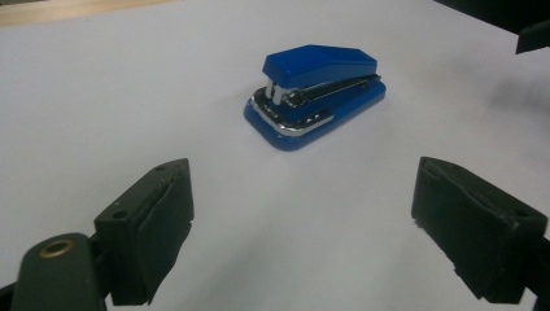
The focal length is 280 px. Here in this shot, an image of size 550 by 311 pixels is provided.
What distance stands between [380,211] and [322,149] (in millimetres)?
60

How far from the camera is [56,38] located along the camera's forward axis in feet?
0.826

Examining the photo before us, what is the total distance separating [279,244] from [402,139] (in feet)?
0.467

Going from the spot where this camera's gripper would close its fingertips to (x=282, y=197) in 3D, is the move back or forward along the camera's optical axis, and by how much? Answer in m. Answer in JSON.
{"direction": "forward", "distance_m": 0.064}

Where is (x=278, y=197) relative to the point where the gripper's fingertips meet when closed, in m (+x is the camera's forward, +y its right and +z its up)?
(0.063, -0.008, -0.019)

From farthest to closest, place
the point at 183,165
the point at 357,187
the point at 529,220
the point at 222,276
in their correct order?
1. the point at 357,187
2. the point at 222,276
3. the point at 183,165
4. the point at 529,220

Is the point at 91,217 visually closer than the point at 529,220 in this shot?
No

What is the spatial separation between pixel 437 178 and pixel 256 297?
101 mm

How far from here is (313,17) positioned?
36.6 centimetres

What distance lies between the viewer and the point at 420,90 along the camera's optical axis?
0.287m

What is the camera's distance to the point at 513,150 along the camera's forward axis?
0.800ft

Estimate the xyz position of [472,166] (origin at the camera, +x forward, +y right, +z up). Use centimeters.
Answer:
(22.3, 15.8, -0.9)

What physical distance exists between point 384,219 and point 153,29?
281mm

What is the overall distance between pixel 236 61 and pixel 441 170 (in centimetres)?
22.8

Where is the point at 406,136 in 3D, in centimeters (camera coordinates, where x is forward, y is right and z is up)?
(23.5, 11.0, 1.6)

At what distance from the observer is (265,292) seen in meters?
0.139

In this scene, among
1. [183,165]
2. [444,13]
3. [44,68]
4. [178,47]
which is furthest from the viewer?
[444,13]

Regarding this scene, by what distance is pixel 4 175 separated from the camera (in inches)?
6.25

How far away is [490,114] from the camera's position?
0.277 m

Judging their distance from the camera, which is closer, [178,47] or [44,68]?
[44,68]

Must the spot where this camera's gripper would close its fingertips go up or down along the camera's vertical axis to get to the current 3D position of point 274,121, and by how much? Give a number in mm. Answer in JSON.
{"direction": "up", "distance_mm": 32}

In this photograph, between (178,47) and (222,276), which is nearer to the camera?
(222,276)

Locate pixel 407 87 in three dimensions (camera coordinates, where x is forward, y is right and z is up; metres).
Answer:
(0.287, 0.136, 0.070)

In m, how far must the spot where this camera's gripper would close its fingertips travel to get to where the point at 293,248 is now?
0.061

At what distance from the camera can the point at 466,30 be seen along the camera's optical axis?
0.419m

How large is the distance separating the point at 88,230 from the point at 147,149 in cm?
6.1

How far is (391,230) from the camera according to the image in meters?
0.173
